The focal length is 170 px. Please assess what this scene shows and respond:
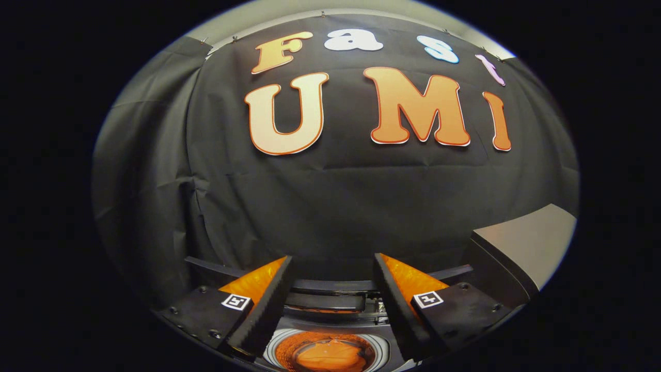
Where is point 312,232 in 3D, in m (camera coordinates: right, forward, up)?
(-0.088, 0.626, -0.172)

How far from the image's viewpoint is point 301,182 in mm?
579

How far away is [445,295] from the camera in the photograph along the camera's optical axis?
61 mm

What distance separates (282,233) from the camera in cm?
65.1

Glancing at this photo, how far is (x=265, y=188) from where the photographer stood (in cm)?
60.8

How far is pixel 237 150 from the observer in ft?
1.896

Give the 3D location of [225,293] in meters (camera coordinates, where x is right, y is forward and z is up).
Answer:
(-0.064, 0.064, -0.067)

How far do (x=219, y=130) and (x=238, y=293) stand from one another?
0.738 m

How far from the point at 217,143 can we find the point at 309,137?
0.412 m

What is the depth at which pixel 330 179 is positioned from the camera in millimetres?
560

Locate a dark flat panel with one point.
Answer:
[325,301]

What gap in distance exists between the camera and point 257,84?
488mm

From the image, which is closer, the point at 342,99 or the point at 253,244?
the point at 342,99

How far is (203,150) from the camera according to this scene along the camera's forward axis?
517 millimetres

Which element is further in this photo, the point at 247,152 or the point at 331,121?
the point at 247,152

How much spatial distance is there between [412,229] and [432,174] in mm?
239

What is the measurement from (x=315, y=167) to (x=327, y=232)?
27.4 centimetres

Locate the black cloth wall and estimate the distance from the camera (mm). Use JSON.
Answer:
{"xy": [331, 206], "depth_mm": 587}

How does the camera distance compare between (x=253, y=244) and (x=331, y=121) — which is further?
(x=253, y=244)

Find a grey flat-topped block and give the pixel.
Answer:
[526, 243]
